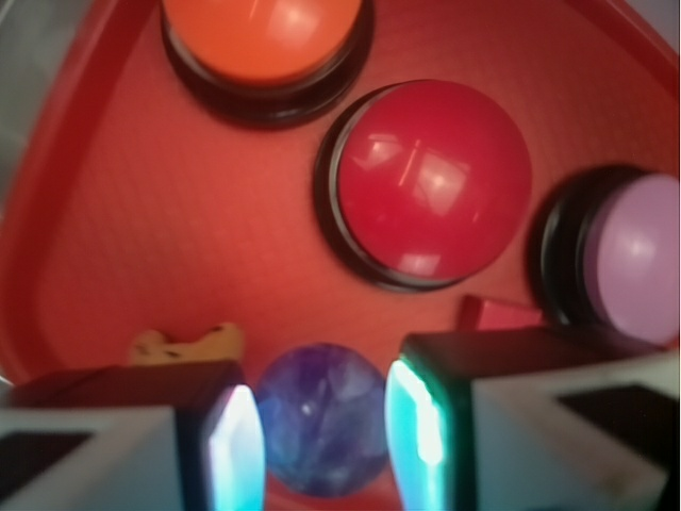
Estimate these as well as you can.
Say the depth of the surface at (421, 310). Roughly 16.0 cm.
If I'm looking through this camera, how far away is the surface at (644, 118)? Roughly 15.5 cm.
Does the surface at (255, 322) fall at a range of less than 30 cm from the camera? Yes.
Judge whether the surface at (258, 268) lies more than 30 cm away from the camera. No.
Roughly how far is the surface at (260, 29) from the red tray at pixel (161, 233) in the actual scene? Roughly 9.2 cm.
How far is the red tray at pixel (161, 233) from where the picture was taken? Roughly 15.3 cm.
